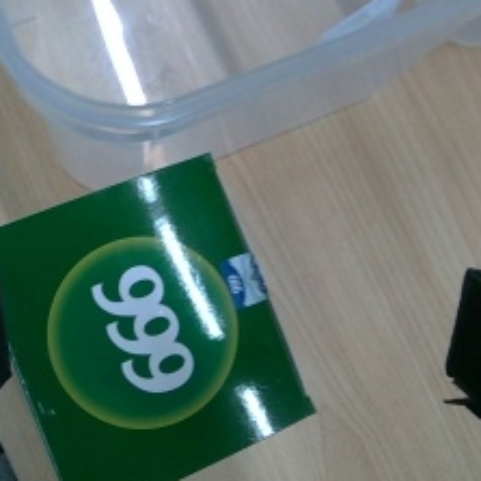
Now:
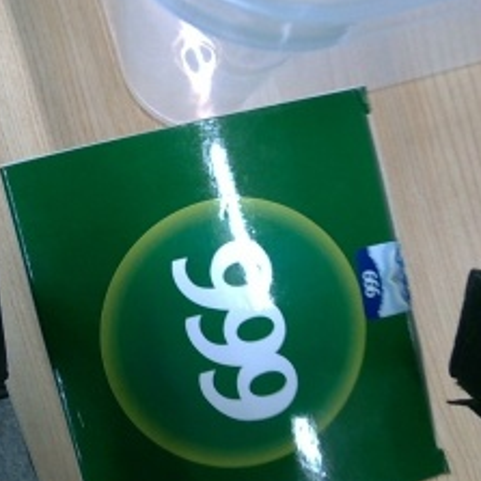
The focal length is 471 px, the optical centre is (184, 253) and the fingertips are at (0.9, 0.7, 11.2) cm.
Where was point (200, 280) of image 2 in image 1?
[112, 297]
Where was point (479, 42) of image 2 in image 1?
[331, 97]
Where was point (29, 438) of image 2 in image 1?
[16, 465]
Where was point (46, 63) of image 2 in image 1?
out of view
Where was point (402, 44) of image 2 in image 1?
[269, 107]
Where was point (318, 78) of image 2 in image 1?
[208, 140]
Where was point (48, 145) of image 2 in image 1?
[3, 218]
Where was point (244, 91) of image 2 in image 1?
[140, 160]
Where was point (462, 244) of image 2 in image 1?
[348, 251]
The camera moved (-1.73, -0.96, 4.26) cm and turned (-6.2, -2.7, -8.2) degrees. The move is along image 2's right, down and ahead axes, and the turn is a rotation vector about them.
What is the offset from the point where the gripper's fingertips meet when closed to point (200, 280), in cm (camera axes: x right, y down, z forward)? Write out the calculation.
In image 1: (112, 297)
Lens distortion: small
Corrected for the turn = (112, 297) rotated by (6.2, 2.7, 8.2) degrees = (133, 237)
Shift in x = 133 - 200 = -67 px
Pixels from centre = 133 - 184 = -51 px
Depth = (focal length * move right - pixels from centre * move ahead) / shift = (471 * (-1.73) - (-51) * 4.26) / (-67) = (-814.83 - (-217.26)) / (-67) = -597.57 / (-67) = 8.9 cm
Right of the camera = (x - centre x) * depth / focal length = (200 - 184) * 8.9 / 471 = 0.3 cm
Down from the camera = (y - centre y) * depth / focal length = (280 - 253) * 8.9 / 471 = 0.5 cm
From the fingertips = (right, down, depth) - fingertips = (0.3, 0.5, 8.9) - (0.9, 0.7, 11.2) = (-0.6, -0.2, -2.3) cm
Between the fingers? yes
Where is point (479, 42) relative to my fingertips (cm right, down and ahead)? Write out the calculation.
In image 1: (331, 97)
Lens distortion: small
Corrected for the turn = (331, 97) rotated by (6.2, 2.7, 8.2) degrees = (388, 61)
Shift in x = 388 - 479 = -91 px
Pixels from centre = 388 - 184 = 204 px
Depth = (focal length * move right - pixels from centre * move ahead) / shift = (471 * (-1.73) - 204 * 4.26) / (-91) = (-814.83 - 869.04) / (-91) = -1683.87 / (-91) = 18.5 cm
Right of the camera: about 11.7 cm
Down from the camera: about -8.4 cm
From the fingertips = (right, down, depth) - fingertips = (11.7, -8.4, 18.5) - (0.9, 0.7, 11.2) = (10.8, -9.1, 7.3) cm
Between the fingers? no
